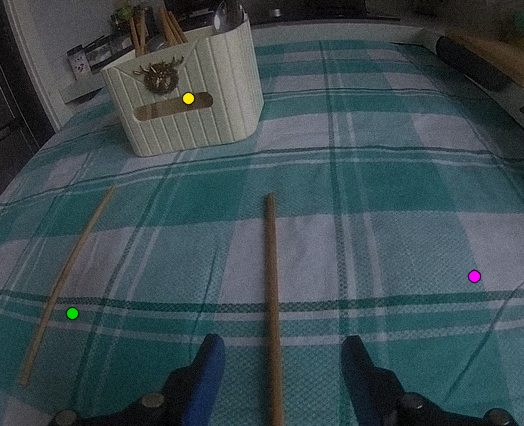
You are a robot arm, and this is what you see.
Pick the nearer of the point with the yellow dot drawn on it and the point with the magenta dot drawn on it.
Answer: The point with the magenta dot drawn on it
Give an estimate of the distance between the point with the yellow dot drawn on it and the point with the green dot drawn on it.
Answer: 0.234 m
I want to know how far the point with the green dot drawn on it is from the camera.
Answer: 0.201 m
